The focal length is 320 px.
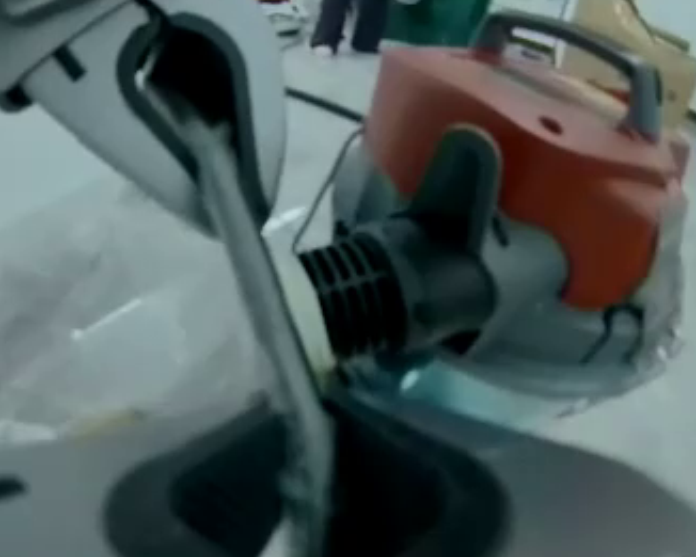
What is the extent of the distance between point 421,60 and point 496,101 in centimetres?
5.7

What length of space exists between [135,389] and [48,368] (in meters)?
0.20

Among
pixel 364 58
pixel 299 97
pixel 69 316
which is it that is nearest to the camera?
pixel 69 316

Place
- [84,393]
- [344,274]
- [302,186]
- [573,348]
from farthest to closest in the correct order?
[302,186] → [84,393] → [573,348] → [344,274]

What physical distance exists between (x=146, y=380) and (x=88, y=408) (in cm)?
11.3

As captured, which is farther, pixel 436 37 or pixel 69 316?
pixel 436 37

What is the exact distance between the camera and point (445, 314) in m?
0.12

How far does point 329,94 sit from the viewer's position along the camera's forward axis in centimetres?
123.1

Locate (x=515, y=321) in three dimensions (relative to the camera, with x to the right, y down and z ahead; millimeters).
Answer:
(80, 22, 148)

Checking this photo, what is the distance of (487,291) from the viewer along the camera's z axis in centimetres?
12.5

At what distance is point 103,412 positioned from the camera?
0.42 metres

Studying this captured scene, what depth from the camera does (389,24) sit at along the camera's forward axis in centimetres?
187.3

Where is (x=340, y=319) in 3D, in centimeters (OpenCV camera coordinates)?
(-0.3, 1.4, 11.4)

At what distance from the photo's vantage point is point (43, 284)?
21.40 inches

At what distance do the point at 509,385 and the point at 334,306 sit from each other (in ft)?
0.39

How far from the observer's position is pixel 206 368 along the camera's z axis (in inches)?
19.45

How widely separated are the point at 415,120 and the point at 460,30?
2402mm

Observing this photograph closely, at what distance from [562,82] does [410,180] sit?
14.7 cm

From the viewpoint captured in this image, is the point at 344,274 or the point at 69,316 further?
the point at 69,316

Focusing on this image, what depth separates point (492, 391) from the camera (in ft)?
0.57

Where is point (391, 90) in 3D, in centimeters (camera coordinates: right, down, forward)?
(2.7, -10.5, 16.3)

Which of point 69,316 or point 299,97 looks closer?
point 69,316

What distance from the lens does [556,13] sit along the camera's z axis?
209.5 cm
